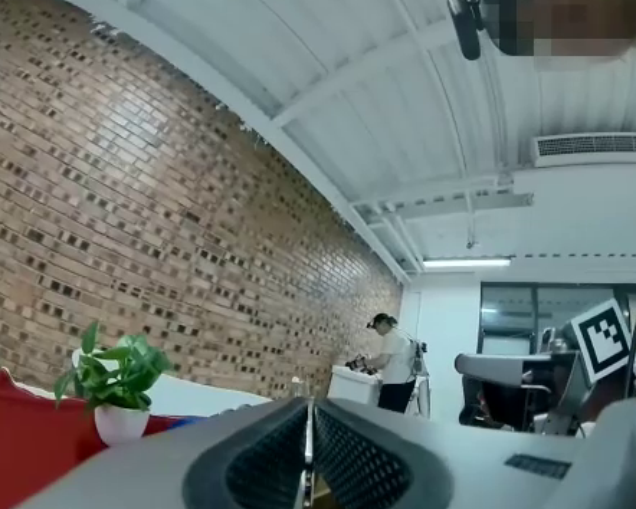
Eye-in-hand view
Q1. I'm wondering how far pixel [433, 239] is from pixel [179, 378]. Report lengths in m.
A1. 4.03 m

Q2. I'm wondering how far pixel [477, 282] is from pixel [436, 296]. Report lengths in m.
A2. 0.87 m

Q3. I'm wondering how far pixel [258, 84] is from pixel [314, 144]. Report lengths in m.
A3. 0.89 m

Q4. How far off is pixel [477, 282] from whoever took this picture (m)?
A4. 3.81 m

